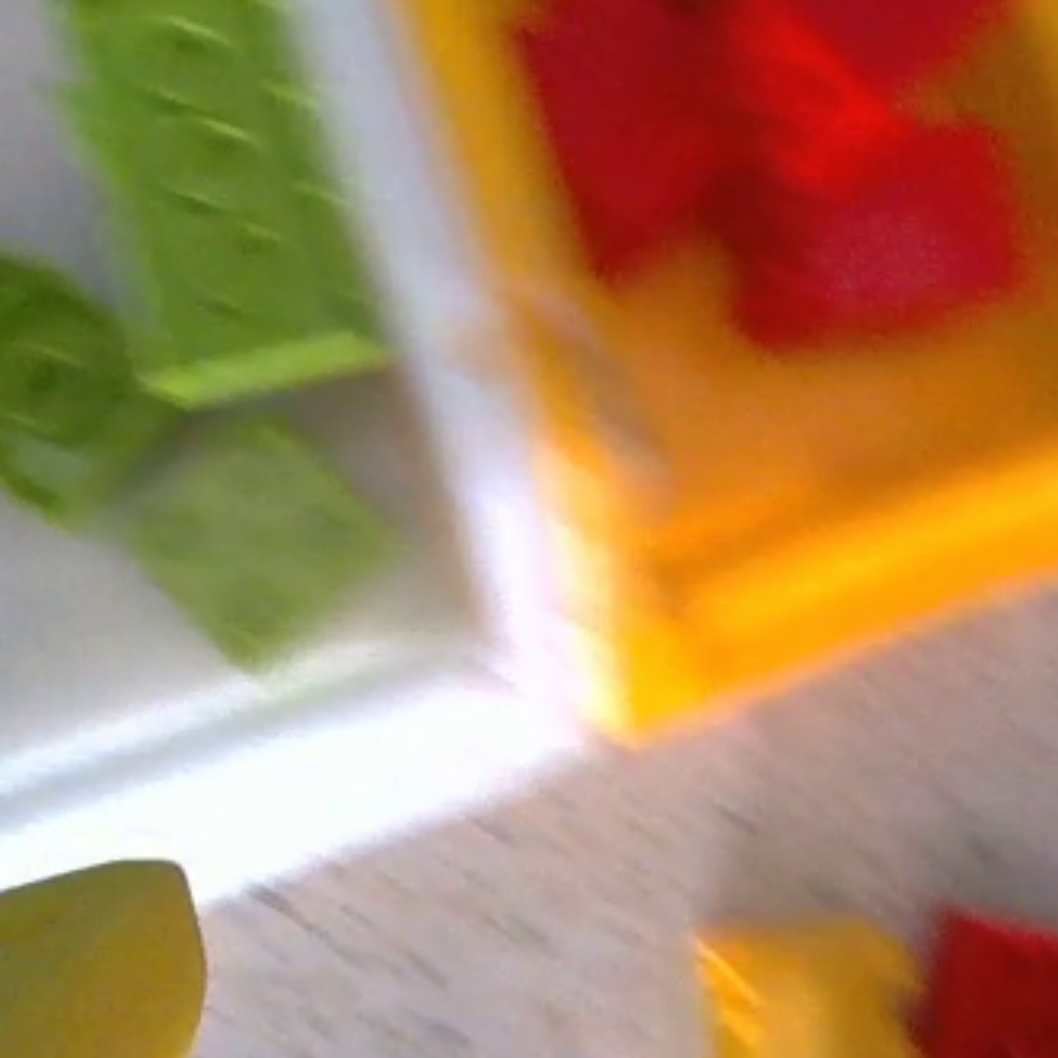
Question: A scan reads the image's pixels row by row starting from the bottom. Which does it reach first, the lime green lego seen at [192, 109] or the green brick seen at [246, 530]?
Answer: The green brick

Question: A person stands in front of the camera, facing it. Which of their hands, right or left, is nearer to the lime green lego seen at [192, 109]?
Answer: Right

